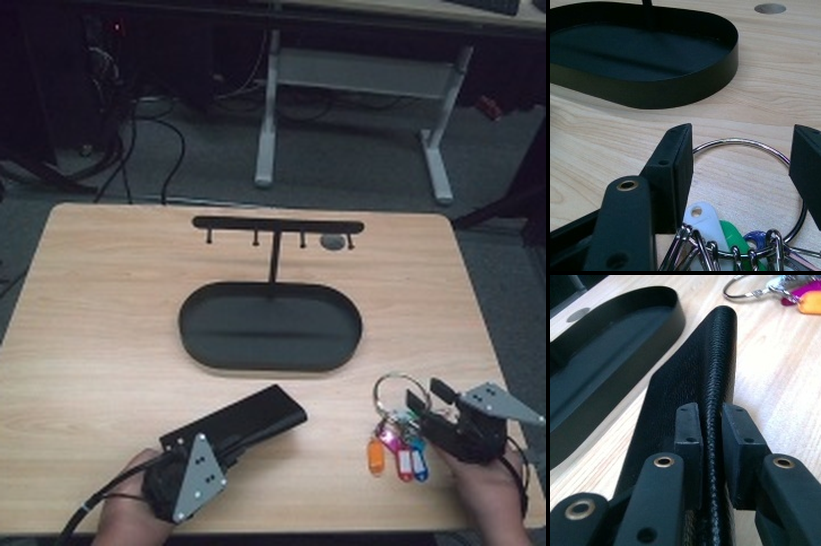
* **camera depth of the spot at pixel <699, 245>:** 4.7 inches
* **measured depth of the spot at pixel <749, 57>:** 10.7 inches
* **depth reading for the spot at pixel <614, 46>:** 13.0 inches
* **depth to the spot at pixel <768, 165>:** 6.4 inches
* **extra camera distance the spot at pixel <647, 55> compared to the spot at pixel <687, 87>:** 3.5 inches
